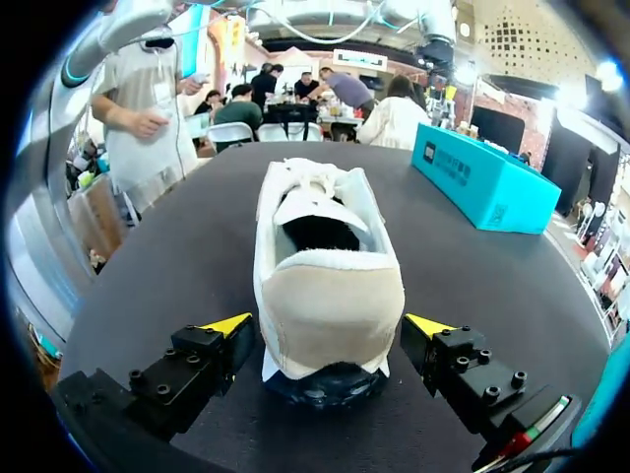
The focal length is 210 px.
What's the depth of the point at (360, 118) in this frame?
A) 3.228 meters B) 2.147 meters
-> B
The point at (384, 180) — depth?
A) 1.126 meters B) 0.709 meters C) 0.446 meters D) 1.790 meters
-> C
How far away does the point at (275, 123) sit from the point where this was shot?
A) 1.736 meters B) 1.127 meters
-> B
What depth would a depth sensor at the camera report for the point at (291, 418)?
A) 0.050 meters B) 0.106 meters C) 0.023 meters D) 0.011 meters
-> B
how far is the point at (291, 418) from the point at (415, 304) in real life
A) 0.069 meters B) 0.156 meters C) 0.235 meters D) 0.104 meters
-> B
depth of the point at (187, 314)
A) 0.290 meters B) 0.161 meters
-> B
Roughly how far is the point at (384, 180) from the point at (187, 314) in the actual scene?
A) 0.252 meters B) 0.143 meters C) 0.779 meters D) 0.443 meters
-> D
